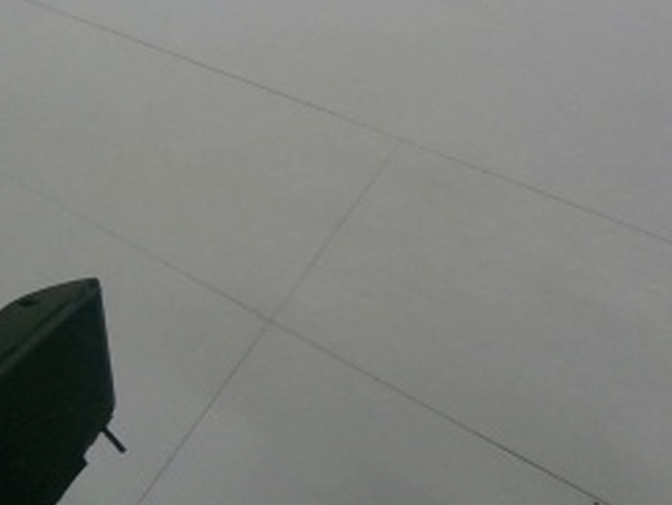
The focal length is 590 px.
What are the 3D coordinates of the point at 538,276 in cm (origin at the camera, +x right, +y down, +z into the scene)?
(7.0, 0.8, 20.1)

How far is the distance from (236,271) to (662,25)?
8.43 inches

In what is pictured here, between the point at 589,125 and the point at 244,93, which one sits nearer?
the point at 589,125

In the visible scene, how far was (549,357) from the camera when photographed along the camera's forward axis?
0.185 metres

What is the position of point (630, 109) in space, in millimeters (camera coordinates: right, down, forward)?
(118, -57, 235)

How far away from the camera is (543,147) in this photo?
0.754 ft

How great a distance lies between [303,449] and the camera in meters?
0.179

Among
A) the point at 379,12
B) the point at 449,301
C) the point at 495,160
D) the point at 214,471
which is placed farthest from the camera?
the point at 379,12

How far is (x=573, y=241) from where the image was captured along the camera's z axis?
0.206 metres

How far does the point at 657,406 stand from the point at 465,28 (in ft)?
0.598

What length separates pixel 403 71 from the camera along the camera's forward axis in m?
0.261

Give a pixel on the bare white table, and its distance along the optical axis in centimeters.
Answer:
(527, 109), 24.1 centimeters

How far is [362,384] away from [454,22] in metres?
0.178

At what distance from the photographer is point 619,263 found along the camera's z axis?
199mm

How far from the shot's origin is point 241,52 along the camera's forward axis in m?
0.279

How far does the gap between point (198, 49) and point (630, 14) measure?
0.200m

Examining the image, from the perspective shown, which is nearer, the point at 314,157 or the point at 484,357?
the point at 484,357

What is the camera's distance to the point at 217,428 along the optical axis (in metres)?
0.186
